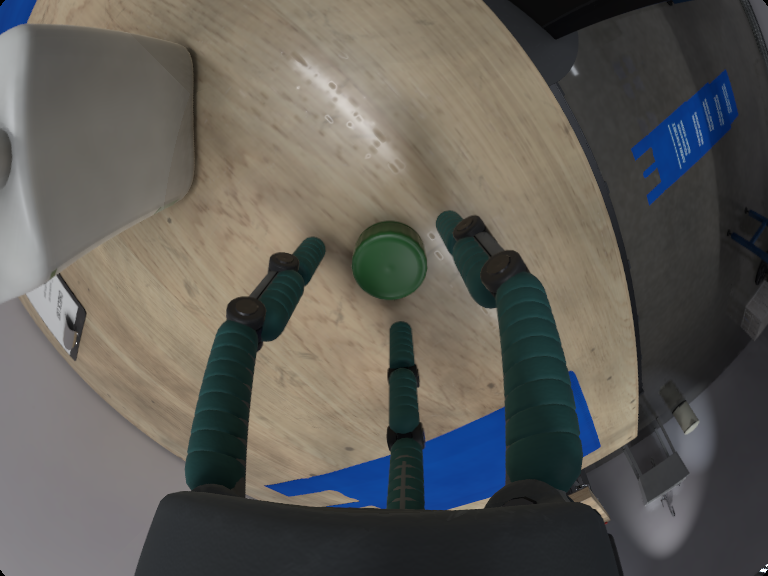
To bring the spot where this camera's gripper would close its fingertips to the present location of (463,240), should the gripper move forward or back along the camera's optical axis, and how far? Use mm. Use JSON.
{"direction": "back", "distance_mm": 52}

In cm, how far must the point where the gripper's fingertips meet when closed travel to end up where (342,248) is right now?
4.4

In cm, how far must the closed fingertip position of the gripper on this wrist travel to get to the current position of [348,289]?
4.9

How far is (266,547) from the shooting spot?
0.018 meters

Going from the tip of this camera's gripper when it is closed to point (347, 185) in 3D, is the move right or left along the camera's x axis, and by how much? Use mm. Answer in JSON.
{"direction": "left", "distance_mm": 24}

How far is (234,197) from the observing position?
17.2cm

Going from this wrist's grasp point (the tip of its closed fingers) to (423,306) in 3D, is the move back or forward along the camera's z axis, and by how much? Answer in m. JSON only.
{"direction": "forward", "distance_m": 0.046}

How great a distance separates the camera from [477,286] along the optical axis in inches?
3.55

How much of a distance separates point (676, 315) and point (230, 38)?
2.460m

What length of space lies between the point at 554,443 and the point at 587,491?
844 mm

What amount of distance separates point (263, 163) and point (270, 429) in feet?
1.016

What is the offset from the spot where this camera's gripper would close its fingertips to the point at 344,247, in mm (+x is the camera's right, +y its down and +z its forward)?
(-28, -22, 23)

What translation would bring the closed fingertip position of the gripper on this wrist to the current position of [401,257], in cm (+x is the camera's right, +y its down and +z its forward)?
(0.9, -1.3, 0.2)

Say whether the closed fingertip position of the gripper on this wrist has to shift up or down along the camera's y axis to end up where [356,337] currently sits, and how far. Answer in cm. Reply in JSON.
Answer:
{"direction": "down", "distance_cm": 4.6}

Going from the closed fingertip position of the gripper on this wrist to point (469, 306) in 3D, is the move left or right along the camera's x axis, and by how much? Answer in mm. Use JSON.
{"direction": "right", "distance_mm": 63}

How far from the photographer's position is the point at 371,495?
1.397ft

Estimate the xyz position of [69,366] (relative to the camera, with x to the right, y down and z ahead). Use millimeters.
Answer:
(-653, 163, 318)

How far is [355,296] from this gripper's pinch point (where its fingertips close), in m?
0.050

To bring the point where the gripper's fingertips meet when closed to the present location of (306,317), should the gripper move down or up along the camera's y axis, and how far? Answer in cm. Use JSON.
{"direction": "down", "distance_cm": 2.9}

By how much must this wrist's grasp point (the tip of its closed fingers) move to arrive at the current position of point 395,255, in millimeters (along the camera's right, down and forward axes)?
(5, -14, 2)
